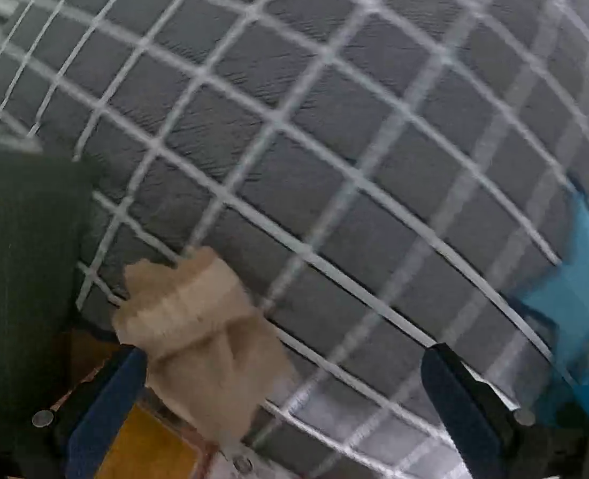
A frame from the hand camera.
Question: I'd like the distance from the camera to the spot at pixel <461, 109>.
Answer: ~13.9 cm

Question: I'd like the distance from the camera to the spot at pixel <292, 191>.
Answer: ~14.5 cm

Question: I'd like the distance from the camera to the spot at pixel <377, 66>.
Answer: ~13.7 cm

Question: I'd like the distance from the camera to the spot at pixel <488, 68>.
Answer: ~13.5 cm

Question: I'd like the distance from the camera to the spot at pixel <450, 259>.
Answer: ~14.7 cm

